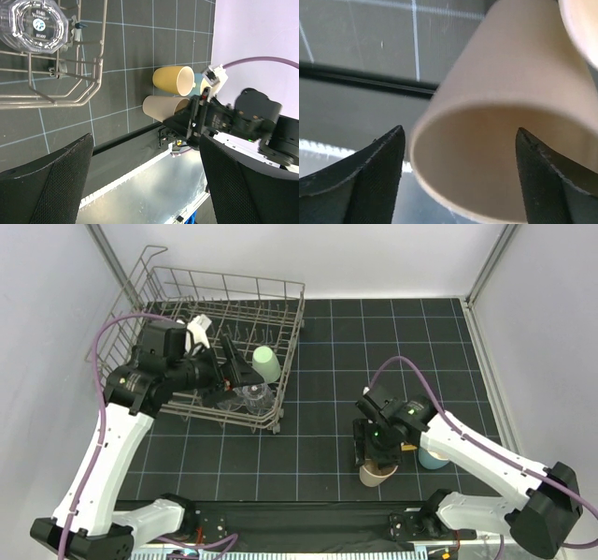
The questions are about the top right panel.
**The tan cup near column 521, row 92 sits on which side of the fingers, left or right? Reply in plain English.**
To reach the tan cup near column 521, row 92, the hand has to go right.

